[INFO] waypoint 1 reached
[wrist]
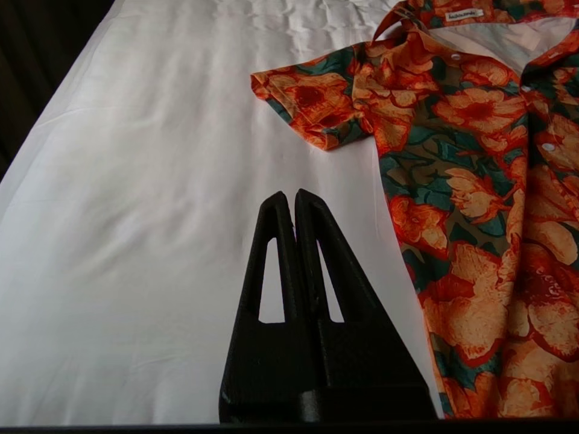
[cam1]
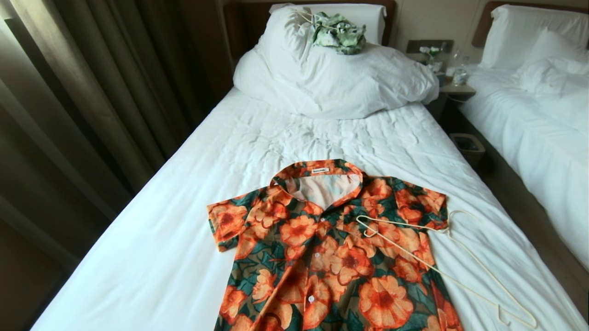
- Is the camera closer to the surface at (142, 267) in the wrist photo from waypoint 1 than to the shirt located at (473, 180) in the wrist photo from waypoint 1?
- Yes
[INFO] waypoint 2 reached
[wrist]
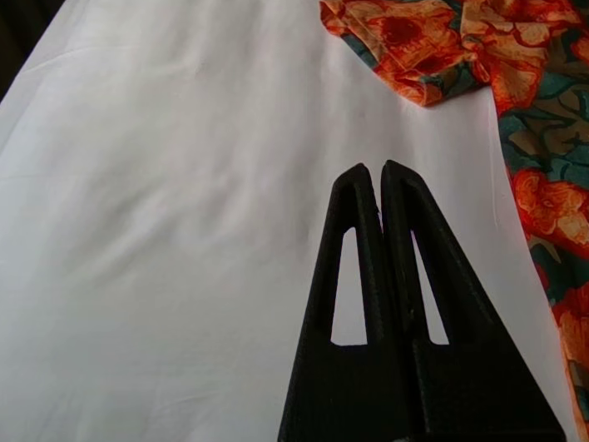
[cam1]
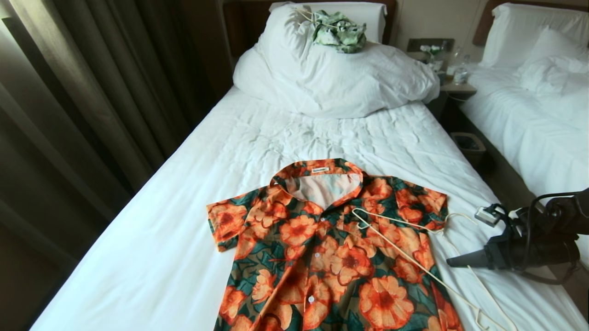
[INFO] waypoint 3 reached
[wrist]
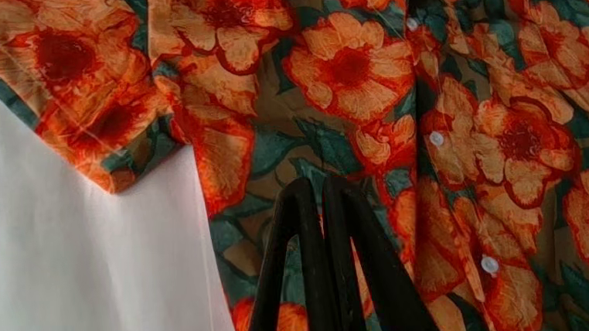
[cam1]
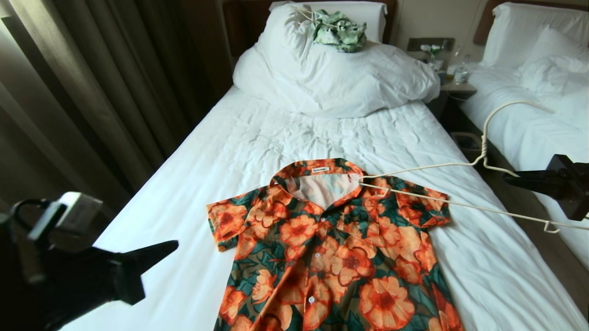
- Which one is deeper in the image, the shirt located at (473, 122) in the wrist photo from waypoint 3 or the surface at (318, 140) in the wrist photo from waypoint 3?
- The shirt located at (473, 122) in the wrist photo from waypoint 3 is the more distant one.
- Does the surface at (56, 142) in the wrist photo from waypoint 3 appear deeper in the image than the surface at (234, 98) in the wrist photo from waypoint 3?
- No
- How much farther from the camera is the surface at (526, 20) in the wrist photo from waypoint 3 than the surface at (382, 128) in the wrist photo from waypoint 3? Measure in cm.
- Roughly 11.6 cm farther from the camera.
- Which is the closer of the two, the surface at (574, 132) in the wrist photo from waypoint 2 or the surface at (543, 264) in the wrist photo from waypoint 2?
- Going with the surface at (543, 264) in the wrist photo from waypoint 2.
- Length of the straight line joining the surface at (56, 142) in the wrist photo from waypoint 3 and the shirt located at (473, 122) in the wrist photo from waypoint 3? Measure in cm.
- I get 31.7 cm.
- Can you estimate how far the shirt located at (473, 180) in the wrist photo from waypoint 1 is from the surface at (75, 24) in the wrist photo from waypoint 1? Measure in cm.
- It's about 160.4 cm.
